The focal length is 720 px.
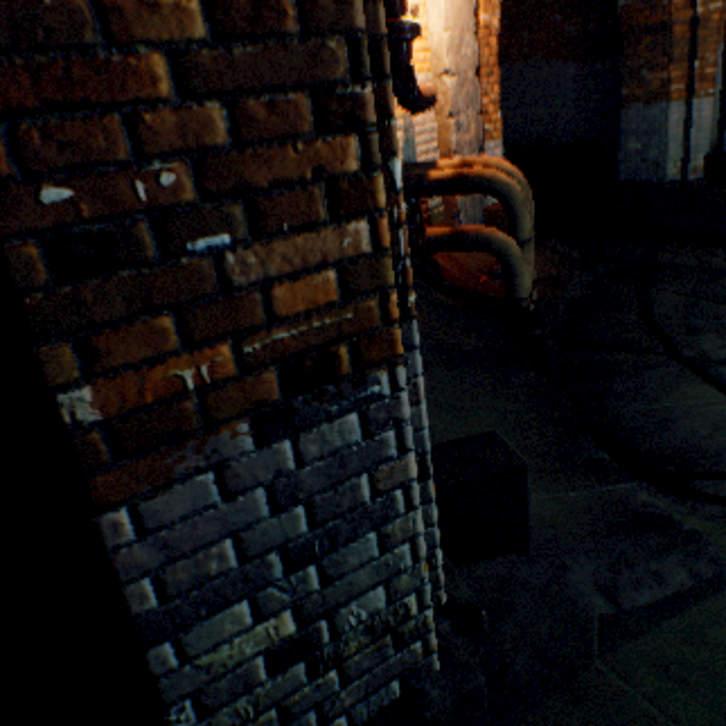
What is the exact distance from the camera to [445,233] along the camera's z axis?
6284mm

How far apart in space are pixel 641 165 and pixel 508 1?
4.20 meters

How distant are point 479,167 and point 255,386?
510 centimetres

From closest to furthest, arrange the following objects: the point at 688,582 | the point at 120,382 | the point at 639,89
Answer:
the point at 120,382, the point at 688,582, the point at 639,89

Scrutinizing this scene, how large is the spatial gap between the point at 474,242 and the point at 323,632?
4666 millimetres

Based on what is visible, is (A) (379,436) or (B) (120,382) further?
(A) (379,436)

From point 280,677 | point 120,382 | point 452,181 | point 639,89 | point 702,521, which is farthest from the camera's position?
point 639,89

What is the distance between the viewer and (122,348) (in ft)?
4.93

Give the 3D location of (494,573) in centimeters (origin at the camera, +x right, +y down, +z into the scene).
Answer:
(54, 87, 283)

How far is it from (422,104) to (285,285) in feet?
16.6

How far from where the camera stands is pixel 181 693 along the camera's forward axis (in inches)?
68.6

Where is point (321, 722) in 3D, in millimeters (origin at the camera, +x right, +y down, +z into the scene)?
(-123, 1061, 2039)

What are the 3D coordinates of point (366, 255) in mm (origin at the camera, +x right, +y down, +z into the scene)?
(13, -250, 1793)

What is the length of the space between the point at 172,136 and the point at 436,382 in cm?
364

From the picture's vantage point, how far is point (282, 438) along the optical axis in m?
1.76

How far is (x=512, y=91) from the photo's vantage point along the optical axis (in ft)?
45.1

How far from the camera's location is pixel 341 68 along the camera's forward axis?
1655 millimetres

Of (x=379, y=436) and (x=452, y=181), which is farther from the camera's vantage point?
(x=452, y=181)

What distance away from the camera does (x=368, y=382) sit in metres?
1.88

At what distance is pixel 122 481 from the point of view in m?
1.55

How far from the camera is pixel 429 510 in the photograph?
245cm

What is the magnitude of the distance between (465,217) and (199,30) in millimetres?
6730

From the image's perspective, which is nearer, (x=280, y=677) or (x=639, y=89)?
(x=280, y=677)
